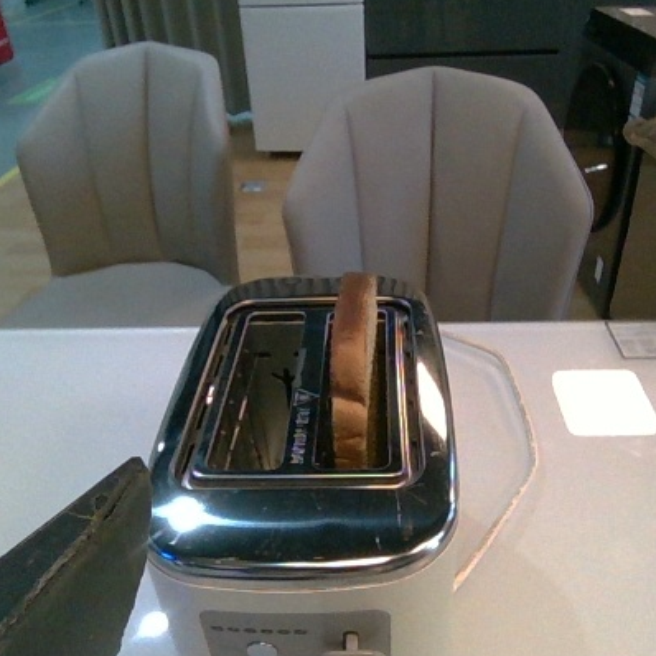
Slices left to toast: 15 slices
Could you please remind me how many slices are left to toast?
15 slices

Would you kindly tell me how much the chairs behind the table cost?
Sorry, the photo can't show that.

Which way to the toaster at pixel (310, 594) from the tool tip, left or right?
left

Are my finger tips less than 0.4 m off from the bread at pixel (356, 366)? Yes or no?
Yes.

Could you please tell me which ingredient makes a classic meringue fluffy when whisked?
Egg whites

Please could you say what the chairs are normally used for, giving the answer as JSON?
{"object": "chair", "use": "sitting on"}

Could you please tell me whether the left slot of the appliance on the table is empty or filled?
It's empty.

